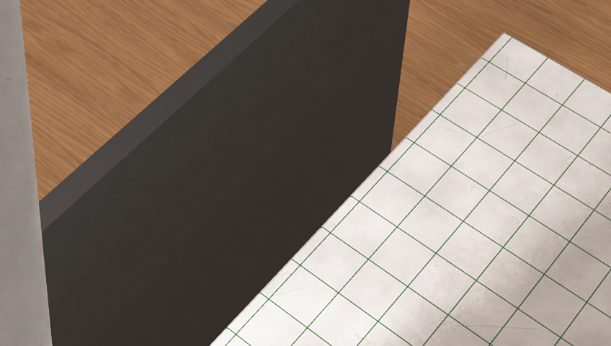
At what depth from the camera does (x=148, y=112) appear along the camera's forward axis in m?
0.780

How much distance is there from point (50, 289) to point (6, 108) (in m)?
0.582

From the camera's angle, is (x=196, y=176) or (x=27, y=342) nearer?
(x=27, y=342)

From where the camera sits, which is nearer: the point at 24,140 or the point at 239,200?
the point at 24,140

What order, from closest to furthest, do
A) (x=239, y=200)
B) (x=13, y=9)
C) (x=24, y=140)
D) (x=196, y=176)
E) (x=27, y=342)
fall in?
(x=13, y=9)
(x=24, y=140)
(x=27, y=342)
(x=196, y=176)
(x=239, y=200)

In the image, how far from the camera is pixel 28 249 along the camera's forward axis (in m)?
0.260

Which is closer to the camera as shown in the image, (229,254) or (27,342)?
(27,342)

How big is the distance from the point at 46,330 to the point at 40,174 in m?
1.742

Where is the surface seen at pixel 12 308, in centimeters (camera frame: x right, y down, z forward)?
(-7.5, 3.5, 26.5)

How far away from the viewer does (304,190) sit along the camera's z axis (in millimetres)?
1095

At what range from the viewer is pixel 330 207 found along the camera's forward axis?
3.911 ft

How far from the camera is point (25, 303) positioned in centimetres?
27.3

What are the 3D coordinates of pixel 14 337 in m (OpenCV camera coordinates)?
(-0.077, 0.044, 0.275)

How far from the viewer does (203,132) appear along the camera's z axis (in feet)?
2.745

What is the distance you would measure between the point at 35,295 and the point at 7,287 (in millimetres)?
21

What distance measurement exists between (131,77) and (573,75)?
1.342 m

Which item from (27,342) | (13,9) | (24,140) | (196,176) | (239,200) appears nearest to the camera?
(13,9)

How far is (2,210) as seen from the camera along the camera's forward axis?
23.5 centimetres

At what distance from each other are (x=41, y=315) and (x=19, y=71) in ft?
0.309

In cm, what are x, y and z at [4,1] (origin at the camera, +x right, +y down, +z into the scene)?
(-5.7, -3.3, 19.8)

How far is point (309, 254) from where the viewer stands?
2.721 feet

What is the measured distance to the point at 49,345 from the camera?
0.319 metres
